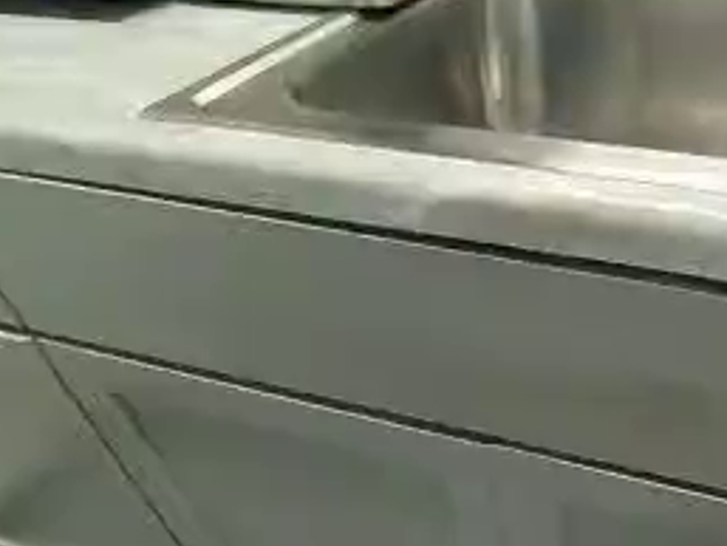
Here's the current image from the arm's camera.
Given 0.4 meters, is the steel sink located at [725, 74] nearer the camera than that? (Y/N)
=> N
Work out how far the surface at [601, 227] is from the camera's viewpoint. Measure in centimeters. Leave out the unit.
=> 35.1
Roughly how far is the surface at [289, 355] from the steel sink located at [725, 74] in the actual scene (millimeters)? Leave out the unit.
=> 527
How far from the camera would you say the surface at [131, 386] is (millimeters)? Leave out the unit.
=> 684
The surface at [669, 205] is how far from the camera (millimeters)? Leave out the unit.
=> 334
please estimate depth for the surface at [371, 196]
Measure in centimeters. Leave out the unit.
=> 42.0
